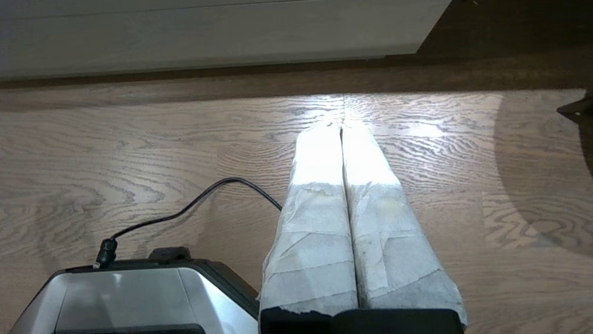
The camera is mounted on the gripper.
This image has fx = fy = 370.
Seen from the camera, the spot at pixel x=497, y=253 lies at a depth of 31.5 in.
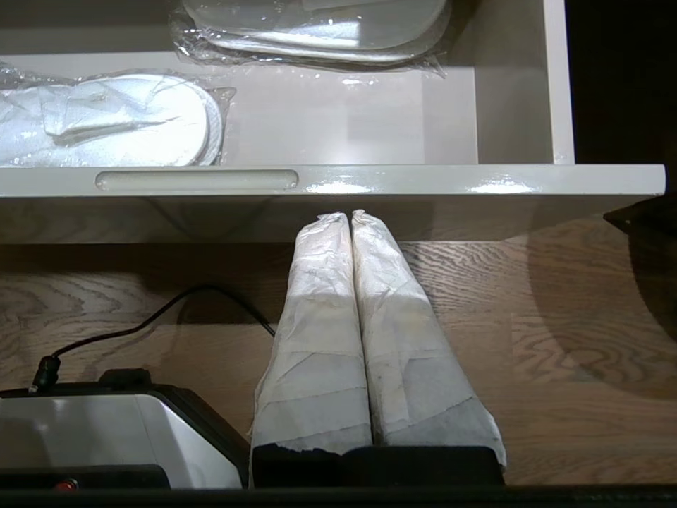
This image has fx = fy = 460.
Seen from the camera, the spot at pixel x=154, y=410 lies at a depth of 22.2 in.
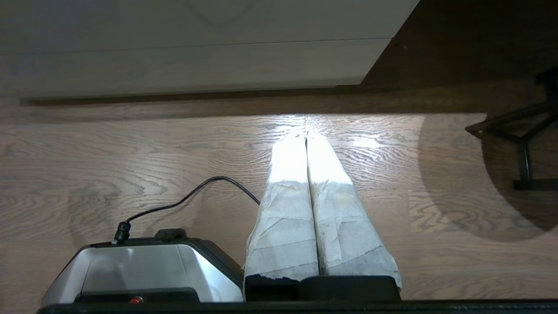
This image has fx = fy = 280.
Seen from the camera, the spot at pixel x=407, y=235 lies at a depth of 32.0 in.
